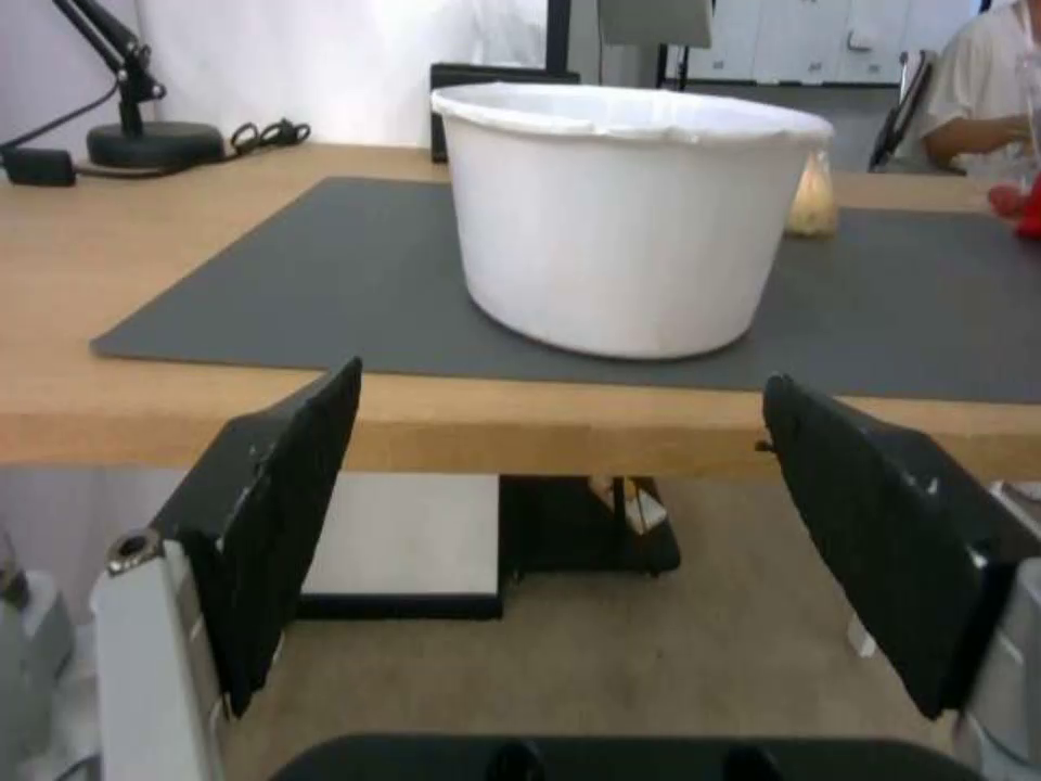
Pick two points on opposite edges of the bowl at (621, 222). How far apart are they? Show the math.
Real size ≈ 18.2 cm
Edge pixels: (454, 211), (782, 233)
Apparent size = sqrt((782 - 454)^2 + (233 - 211)^2) = 329 px
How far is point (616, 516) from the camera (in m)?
1.362
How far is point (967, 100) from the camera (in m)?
1.722
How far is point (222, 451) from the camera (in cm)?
9.1
